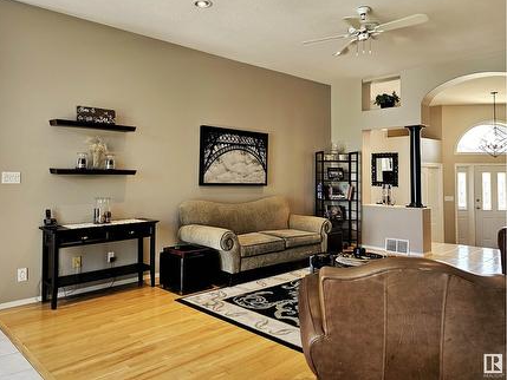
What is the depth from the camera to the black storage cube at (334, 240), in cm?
615.4
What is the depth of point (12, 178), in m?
3.842
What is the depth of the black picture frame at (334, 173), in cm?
706.6
